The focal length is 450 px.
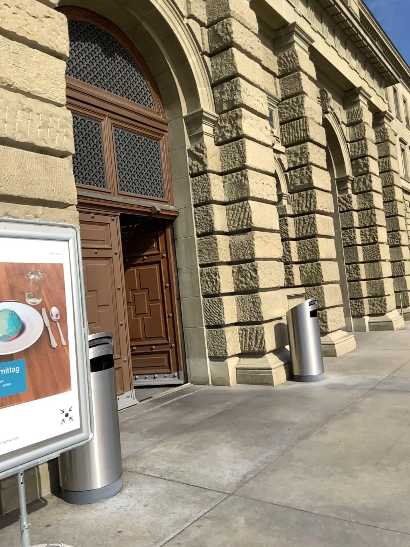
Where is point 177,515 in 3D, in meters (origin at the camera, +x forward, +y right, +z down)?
(3.07, -0.18, 1.68)

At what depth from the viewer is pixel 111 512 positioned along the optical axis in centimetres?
315

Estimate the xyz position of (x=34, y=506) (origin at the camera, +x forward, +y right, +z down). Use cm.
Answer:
(334, -125, 176)

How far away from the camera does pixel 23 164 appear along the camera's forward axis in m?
4.05

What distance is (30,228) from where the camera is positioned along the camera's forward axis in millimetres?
2756

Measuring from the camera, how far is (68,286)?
288 cm

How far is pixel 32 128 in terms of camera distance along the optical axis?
4.16m

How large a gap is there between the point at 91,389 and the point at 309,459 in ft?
6.62

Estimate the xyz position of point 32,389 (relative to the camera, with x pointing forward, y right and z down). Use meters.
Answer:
(2.63, -1.00, 0.70)

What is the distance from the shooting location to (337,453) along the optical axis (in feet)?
12.7

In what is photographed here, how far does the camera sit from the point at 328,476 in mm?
3500

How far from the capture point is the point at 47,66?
14.5ft

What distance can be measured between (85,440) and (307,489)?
1.67m

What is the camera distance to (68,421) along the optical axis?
9.20 ft
